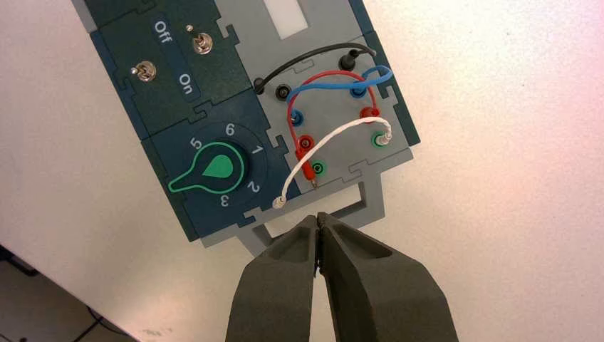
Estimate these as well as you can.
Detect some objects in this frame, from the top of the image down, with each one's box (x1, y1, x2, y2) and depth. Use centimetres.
1. black cable: [254, 43, 376, 94], 24.9 cm
2. blue cable: [287, 65, 393, 103], 22.6 cm
3. white cable: [273, 117, 392, 209], 23.2 cm

